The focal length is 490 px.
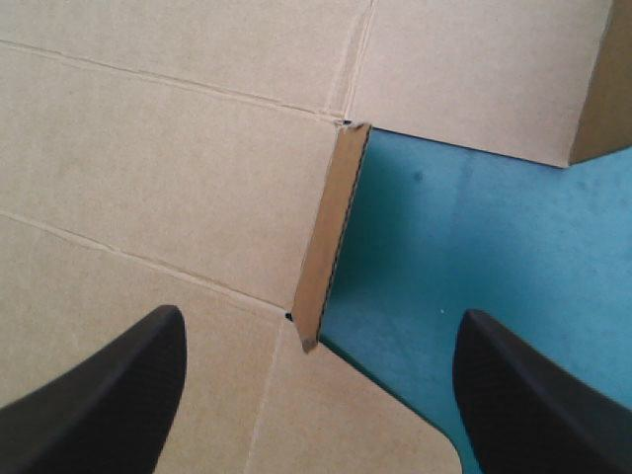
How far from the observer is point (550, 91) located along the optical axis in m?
0.217

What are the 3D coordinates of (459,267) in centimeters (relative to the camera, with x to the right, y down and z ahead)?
(6.6, 2.4, 22.4)

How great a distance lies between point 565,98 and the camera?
21.5 centimetres

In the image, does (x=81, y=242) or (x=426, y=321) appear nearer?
(x=426, y=321)

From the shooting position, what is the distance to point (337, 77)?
0.246 meters

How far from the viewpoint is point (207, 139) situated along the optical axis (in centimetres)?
26.7

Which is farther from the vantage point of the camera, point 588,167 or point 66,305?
point 66,305

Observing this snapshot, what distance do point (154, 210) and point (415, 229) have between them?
0.475 ft

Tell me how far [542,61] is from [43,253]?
29.0cm

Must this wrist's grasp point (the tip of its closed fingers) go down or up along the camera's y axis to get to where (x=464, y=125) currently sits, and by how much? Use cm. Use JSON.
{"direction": "up", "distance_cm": 7.3}

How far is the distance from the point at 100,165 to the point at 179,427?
0.154 meters

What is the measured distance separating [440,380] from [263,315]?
0.092m

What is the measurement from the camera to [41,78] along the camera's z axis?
302 millimetres

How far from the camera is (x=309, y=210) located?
0.247m

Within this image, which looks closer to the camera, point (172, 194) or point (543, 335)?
point (543, 335)

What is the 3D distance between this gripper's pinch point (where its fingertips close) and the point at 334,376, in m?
0.126

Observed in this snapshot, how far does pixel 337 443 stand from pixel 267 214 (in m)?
0.117

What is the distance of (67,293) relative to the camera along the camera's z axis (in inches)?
11.41

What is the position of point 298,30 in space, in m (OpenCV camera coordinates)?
(-0.008, -0.095, 0.254)

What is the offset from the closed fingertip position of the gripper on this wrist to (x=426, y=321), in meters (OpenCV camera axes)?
(0.050, 0.018, 0.105)

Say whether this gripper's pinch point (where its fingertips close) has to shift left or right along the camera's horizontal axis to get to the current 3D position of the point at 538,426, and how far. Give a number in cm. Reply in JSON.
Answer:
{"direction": "right", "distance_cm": 3.6}

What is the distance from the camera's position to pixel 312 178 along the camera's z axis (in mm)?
248

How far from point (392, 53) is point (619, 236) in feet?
0.424

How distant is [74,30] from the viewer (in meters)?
0.296

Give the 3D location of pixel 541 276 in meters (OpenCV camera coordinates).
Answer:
(0.099, 0.027, 0.214)
